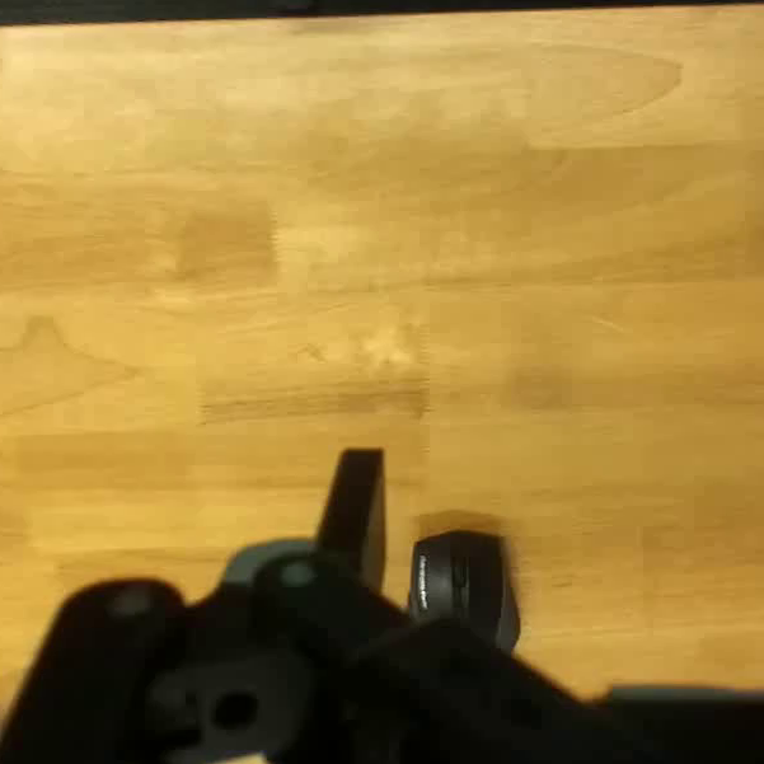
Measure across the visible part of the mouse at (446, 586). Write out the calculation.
Actual size ≈ 6.1 cm
Edges: (410, 583), (514, 593)
Apparent size = √((514 − 410)² + (593 − 583)²) = 104 px
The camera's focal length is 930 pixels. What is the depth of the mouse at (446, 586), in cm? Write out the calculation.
Distance = focal length × actual size ÷ apparent size = 930 × 6.1 ÷ 104 = 54.5 cm
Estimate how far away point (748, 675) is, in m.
0.605
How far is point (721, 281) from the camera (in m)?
0.532
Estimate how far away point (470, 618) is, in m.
0.540
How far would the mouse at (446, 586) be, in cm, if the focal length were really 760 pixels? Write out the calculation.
Distance = focal length × actual size ÷ apparent size = 760 × 6.1 ÷ 104 = 44.6 cm
